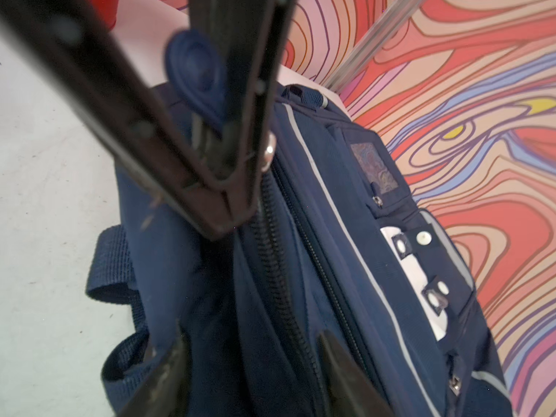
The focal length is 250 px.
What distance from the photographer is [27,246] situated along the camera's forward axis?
0.420 ft

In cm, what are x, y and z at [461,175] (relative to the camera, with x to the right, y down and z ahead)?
(32.7, -5.6, 46.8)

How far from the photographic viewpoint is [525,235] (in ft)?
1.340

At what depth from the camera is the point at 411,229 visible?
0.286 m

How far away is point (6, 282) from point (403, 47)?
2.275 feet

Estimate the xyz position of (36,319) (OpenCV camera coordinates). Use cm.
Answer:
(-12.4, 5.3, 11.8)

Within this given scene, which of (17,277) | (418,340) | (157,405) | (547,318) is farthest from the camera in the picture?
(547,318)

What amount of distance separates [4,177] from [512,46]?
2.160 feet

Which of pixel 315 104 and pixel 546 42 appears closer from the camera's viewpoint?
pixel 315 104

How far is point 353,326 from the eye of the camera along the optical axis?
12.6 cm

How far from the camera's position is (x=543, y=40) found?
0.405 meters

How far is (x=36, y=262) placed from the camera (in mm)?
127

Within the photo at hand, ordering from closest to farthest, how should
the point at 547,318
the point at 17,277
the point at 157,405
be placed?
the point at 157,405
the point at 17,277
the point at 547,318

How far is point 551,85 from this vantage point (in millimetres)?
398

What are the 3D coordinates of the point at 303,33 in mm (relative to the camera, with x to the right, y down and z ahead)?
(50, -342, 517)

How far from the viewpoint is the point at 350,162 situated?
0.881 ft

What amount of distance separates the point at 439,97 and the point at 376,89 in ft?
0.455

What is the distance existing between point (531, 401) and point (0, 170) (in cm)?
66.1

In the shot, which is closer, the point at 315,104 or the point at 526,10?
the point at 315,104

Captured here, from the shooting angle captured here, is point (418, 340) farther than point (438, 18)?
No

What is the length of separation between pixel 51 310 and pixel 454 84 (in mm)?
630

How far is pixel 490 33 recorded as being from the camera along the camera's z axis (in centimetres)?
44.8

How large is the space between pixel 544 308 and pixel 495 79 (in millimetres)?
344
